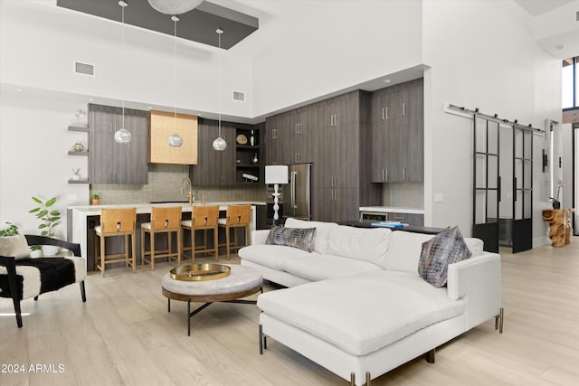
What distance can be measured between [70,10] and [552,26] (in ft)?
28.4

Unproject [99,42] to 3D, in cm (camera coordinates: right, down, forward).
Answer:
(-346, -276, 657)

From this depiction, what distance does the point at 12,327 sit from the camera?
10.2 feet

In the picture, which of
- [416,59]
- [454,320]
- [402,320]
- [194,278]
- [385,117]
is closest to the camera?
[402,320]

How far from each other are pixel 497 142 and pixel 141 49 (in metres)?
6.85

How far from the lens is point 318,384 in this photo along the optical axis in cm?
220

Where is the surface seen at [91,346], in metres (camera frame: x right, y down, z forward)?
(-1.51, 1.17, 2.74)

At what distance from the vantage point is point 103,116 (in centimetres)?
711

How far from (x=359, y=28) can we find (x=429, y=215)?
3.15 meters

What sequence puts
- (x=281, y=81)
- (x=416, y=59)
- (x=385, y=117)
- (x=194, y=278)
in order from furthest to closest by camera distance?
(x=281, y=81), (x=385, y=117), (x=416, y=59), (x=194, y=278)

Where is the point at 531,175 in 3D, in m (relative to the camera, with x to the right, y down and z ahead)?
(4.89, -0.35, 7.27)

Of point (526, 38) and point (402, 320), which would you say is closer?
point (402, 320)

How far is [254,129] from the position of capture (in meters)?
9.30

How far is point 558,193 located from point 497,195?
3227 millimetres

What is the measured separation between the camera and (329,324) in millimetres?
2041

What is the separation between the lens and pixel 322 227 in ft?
14.6

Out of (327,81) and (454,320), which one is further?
(327,81)

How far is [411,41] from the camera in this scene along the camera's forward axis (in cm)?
504

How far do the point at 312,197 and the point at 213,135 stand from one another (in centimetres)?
301

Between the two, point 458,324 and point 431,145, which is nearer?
point 458,324

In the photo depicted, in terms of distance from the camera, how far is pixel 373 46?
555 cm

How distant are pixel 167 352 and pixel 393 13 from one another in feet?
17.1

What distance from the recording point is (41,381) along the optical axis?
7.33 feet
